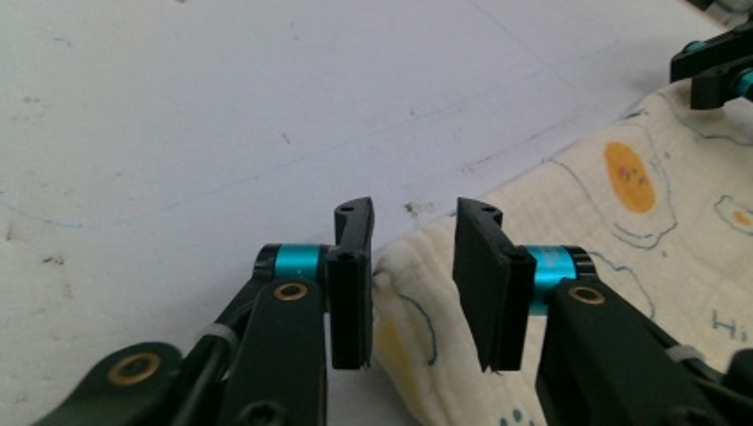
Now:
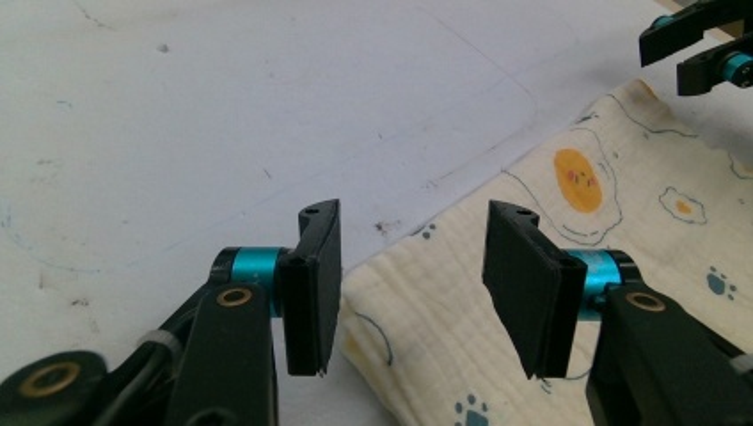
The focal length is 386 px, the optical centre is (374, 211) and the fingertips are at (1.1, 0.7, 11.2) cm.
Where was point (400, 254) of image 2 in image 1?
[440, 235]
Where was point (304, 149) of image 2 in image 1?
[328, 117]
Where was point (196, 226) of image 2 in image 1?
[200, 187]
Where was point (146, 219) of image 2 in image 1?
[143, 173]
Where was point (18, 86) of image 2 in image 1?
[11, 17]
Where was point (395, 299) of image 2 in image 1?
[437, 285]
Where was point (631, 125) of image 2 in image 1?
[681, 127]
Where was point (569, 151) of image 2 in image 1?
[619, 145]
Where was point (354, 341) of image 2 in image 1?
[393, 331]
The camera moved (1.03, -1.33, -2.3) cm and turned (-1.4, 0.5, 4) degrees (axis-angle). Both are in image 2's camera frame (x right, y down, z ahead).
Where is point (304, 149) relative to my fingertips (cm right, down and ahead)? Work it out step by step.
Same point in image 1: (328, 117)
Lens distortion: small
Without the rotation = (328, 117) rotated by (1.4, -0.5, -4) degrees = (317, 110)
Parallax in y = 110 − 149 = -39 px
Pixels from centre = 110 − 211 = -101 px
Depth = (focal length × move down − pixels from centre × move ahead) / parallax = (386 × (-1.33) − (-101) × (-2.3)) / (-39) = (-513.38 − 232.3) / (-39) = -745.68 / (-39) = 19.1 cm
Right of the camera = (x − centre x) × depth / focal length = (304 − 374) × 19.1 / 386 = -3.5 cm
Down from the camera = (y − centre y) × depth / focal length = (149 − 211) × 19.1 / 386 = -3.1 cm
Offset = (right, down, depth) − fingertips = (-3.5, -3.1, 19.1) − (1.1, 0.7, 11.2) = (-4.6, -3.8, 7.9) cm
Between the fingers? no
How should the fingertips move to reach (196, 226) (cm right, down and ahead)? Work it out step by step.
Same point in image 1: (200, 187)
Lens distortion: small
Without the rotation = (200, 187) rotated by (1.4, -0.5, -4) degrees = (194, 190)
Parallax in y = 190 − 226 = -36 px
Pixels from centre = 190 − 211 = -21 px
Depth = (focal length × move down − pixels from centre × move ahead) / parallax = (386 × (-1.33) − (-21) × (-2.3)) / (-36) = (-513.38 − 48.3) / (-36) = -561.68 / (-36) = 15.6 cm
Right of the camera = (x − centre x) × depth / focal length = (196 − 374) × 15.6 / 386 = -7.2 cm
Down from the camera = (y − centre y) × depth / focal length = (226 − 211) × 15.6 / 386 = 0.6 cm
Offset = (right, down, depth) − fingertips = (-7.2, 0.6, 15.6) − (1.1, 0.7, 11.2) = (-8.3, -0.1, 4.4) cm
Between the fingers? no
